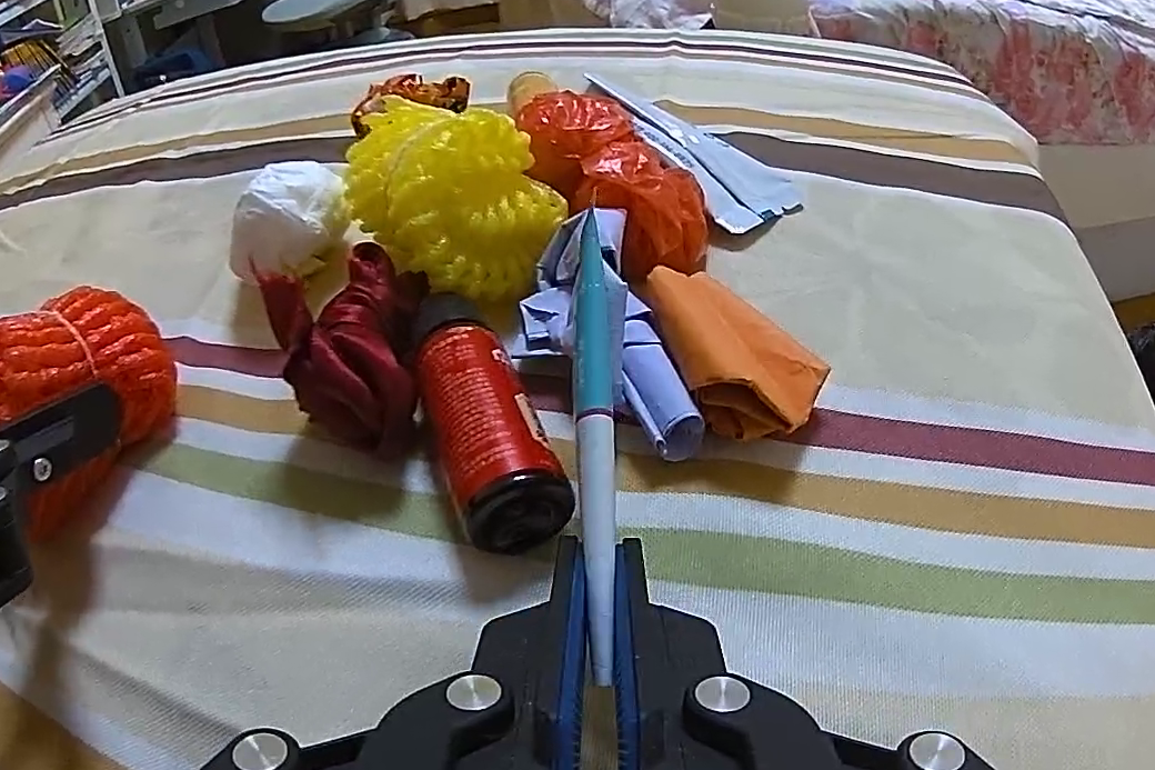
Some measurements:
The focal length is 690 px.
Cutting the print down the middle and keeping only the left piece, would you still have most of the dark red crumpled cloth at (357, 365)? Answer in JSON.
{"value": "yes"}
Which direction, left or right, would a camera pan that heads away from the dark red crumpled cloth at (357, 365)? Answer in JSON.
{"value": "right"}
